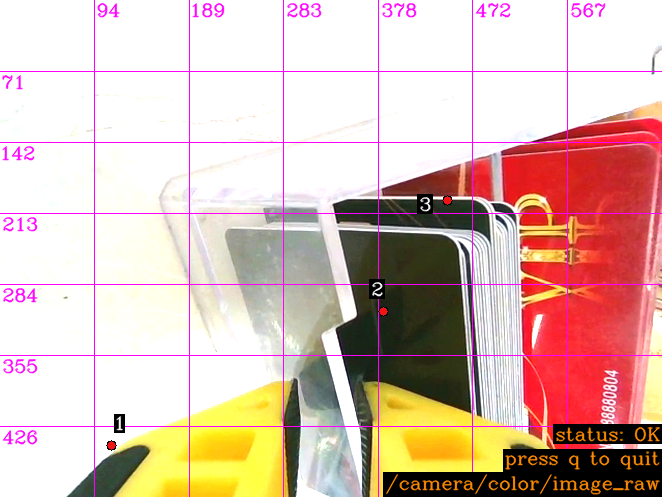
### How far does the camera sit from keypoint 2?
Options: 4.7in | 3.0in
3.0in

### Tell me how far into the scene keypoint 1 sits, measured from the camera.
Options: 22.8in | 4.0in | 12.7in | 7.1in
4.0in

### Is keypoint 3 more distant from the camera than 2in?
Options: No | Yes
Yes

